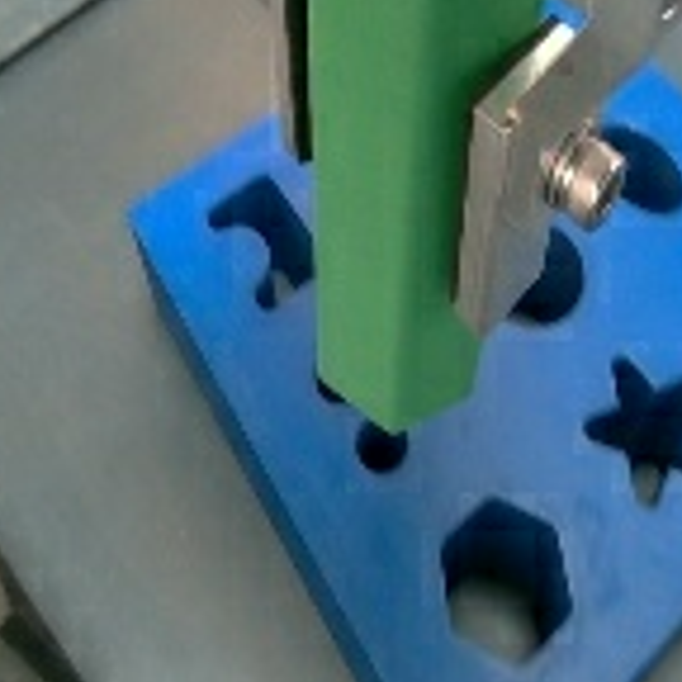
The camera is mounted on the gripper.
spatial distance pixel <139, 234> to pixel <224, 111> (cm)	12.2
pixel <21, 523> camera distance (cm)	31.0
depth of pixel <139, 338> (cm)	34.7
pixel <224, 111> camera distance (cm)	41.2
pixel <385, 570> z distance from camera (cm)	23.9
